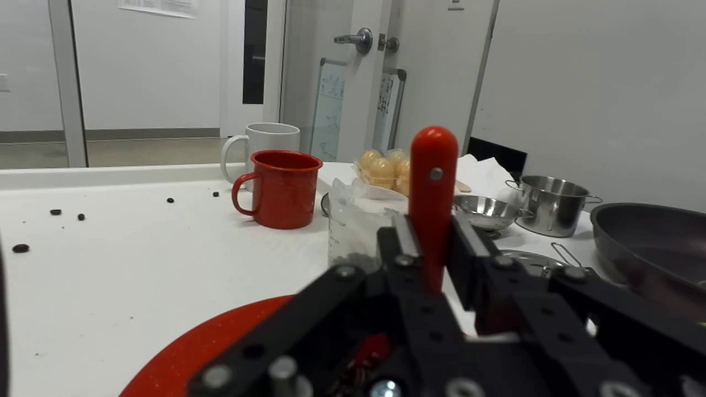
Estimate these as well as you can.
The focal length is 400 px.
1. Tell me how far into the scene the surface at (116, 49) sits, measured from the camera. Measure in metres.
2.76 m
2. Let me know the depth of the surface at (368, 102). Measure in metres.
1.47 m
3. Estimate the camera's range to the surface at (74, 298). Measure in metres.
0.33 m
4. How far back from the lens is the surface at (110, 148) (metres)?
2.80 m
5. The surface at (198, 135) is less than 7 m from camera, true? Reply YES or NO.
YES
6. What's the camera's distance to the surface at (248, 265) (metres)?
0.41 m
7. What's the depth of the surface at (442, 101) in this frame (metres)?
1.31 m
